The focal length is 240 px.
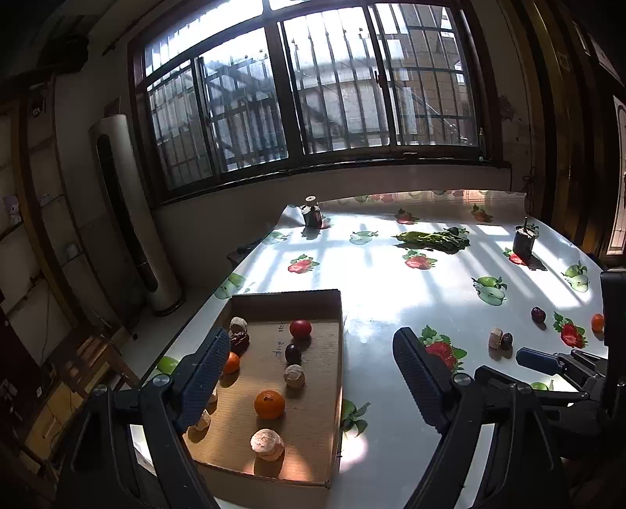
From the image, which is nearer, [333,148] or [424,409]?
[424,409]

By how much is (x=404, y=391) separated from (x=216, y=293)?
0.384 metres

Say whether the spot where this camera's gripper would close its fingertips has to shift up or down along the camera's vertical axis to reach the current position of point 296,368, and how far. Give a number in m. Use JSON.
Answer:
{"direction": "down", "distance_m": 0.093}

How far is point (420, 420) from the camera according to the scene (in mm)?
202

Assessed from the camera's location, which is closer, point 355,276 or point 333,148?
point 355,276

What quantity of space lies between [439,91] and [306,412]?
1.735 m

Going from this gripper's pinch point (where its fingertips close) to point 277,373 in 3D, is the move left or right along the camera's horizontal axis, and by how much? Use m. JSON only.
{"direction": "left", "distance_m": 0.046}

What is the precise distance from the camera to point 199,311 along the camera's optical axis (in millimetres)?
409

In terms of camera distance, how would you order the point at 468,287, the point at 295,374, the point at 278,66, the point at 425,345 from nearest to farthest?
the point at 295,374, the point at 425,345, the point at 468,287, the point at 278,66

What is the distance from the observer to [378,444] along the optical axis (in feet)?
0.623

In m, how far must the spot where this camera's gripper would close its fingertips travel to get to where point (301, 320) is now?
0.263

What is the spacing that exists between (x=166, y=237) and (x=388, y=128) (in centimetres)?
189.4

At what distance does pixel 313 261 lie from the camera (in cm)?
55.7

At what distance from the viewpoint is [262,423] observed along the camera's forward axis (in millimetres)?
232

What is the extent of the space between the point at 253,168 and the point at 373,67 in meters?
1.047

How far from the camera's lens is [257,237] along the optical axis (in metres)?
1.629

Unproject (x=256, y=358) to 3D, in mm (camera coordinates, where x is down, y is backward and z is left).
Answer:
(138, -325, 81)

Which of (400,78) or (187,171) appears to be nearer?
(400,78)

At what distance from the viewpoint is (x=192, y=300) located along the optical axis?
1.892m

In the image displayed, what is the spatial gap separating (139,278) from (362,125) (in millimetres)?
2107

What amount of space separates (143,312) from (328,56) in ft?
8.289

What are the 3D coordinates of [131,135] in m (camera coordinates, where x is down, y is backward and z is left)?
(-1.059, -1.350, 1.491)

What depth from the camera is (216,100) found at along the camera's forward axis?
1330 mm

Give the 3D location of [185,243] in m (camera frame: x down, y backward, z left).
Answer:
(-0.165, -1.792, 1.047)

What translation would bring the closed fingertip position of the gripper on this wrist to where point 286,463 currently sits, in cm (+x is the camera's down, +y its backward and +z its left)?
(17.2, -5.4, 2.6)

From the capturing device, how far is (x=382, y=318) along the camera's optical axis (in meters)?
0.359

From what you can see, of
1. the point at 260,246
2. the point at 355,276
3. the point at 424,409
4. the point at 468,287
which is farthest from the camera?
the point at 260,246
